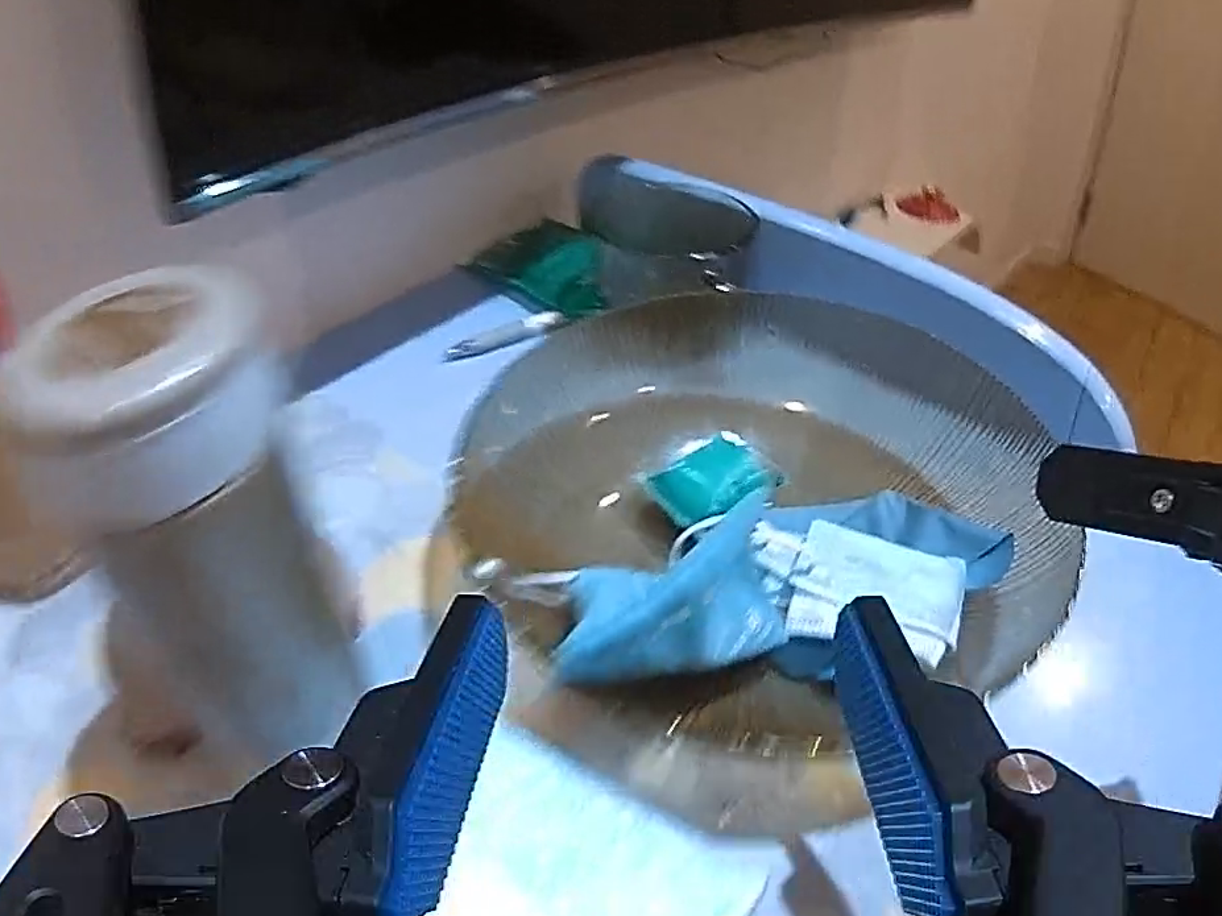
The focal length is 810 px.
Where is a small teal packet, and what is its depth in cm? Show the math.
Position in the image: (705, 479)
Opposite edges: (656, 503), (758, 457)
Size in pixels = sqrt((758 - 656)^2 + (503 - 457)^2) = 112 px
Actual size ≈ 5.6 cm
Depth = focal length * actual size / size in pixels = 810 * 5.6 / 112 = 40.5 cm
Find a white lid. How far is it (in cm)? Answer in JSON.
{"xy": [198, 489], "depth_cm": 15.7}
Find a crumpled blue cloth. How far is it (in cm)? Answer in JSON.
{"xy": [672, 614], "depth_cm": 27.1}
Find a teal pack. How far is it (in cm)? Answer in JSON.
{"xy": [541, 272], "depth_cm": 56.8}
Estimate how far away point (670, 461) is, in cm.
42.0
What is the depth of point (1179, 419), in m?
1.759
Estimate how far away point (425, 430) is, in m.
0.444
